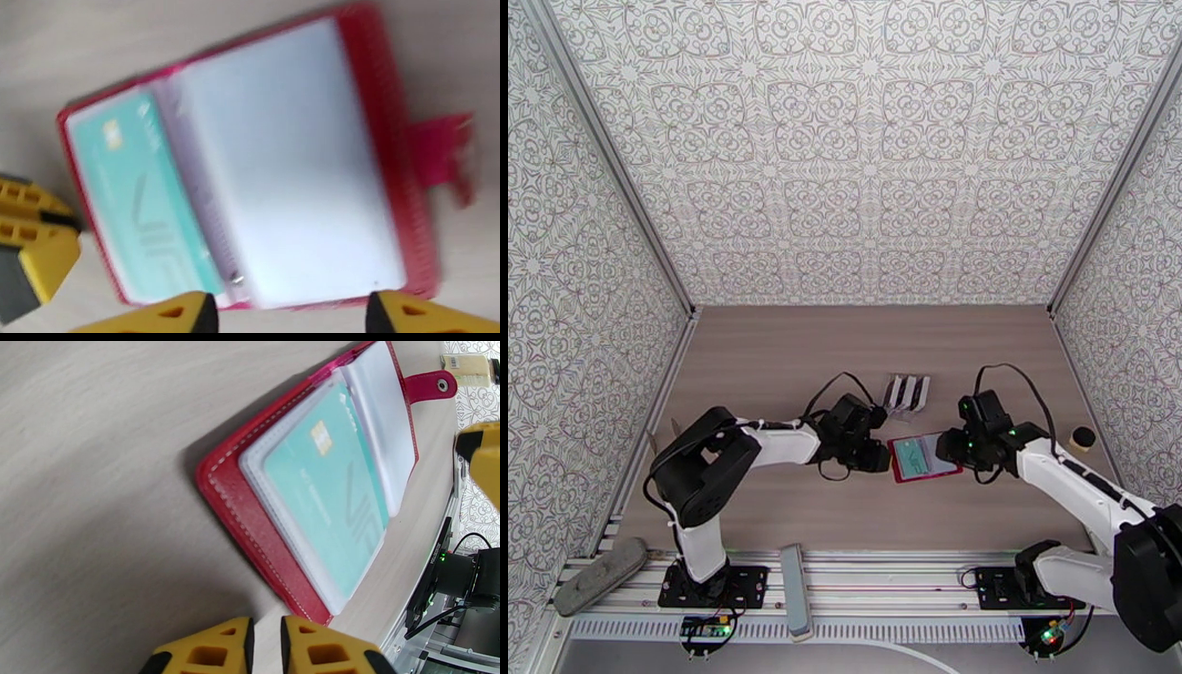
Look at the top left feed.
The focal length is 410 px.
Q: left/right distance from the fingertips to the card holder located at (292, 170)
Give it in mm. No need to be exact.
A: left: 4 millimetres
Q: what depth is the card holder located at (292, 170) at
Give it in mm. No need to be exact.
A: 131 millimetres
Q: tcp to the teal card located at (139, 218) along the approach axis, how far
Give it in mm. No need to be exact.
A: 61 millimetres
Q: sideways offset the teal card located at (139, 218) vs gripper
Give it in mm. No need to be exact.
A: left: 69 millimetres
